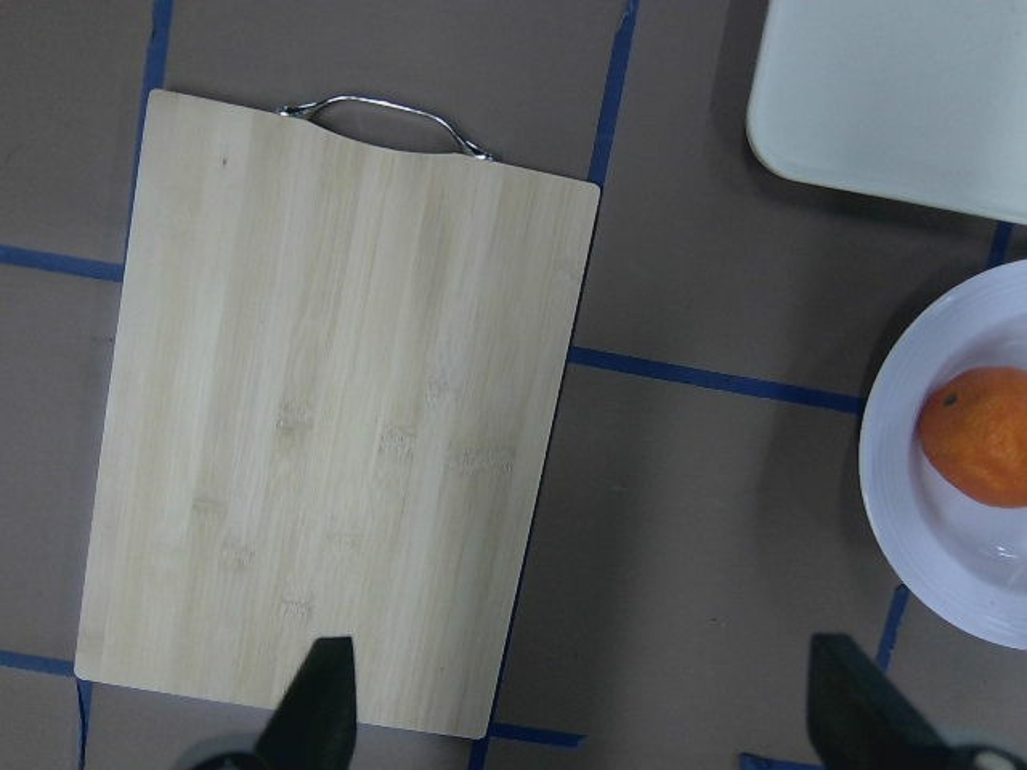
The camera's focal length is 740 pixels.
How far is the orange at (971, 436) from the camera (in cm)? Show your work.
Physical size ≈ 7.1 cm
Edge pixels: (971, 369), (971, 496)
Apparent size = 496 - 369 = 127 px
Depth = focal length × physical size / apparent size = 740 × 7.1 / 127 = 41.4 cm
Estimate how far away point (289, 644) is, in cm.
43.3
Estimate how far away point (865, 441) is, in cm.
41.0
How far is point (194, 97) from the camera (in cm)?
38.6
